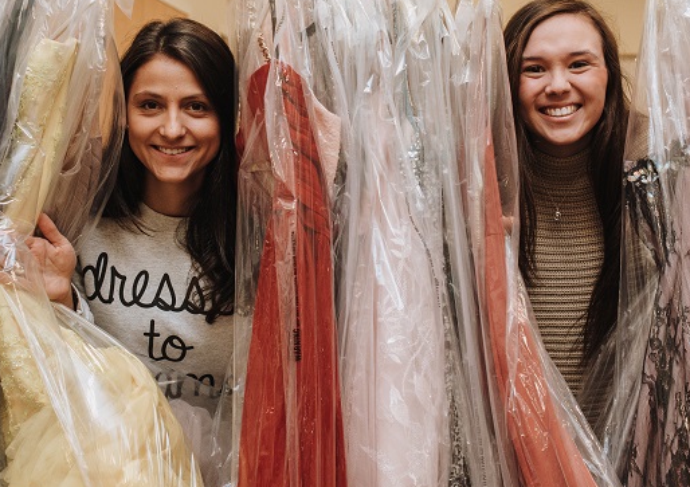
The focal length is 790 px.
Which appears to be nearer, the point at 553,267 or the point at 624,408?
the point at 624,408

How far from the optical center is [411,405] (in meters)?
0.85

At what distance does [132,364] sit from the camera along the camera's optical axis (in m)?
0.94

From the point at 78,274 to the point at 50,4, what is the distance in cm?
45

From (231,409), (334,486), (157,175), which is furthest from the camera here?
(157,175)

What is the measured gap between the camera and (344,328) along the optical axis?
878mm

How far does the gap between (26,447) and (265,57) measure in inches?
19.5

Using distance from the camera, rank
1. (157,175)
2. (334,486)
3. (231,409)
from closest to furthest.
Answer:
(334,486)
(231,409)
(157,175)

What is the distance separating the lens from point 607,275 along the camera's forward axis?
119cm

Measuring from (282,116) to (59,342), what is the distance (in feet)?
1.15

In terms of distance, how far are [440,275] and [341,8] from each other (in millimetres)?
340

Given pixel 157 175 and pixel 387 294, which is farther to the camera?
pixel 157 175

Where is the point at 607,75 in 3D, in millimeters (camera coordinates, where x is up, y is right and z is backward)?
(264, 413, -1212)

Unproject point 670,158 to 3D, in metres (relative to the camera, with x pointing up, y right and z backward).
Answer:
(0.10, 0.39, -0.93)

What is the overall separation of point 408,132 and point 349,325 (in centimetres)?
23

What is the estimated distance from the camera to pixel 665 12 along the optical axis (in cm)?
97

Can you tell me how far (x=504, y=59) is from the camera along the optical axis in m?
0.94

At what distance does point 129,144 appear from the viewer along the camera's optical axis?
1.27m

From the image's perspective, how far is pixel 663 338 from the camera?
0.89 metres

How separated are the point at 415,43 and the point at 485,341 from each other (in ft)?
1.17

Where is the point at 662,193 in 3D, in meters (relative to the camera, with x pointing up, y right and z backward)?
(0.06, 0.38, -0.93)

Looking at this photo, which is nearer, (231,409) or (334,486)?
(334,486)

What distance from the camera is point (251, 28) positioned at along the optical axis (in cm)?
93
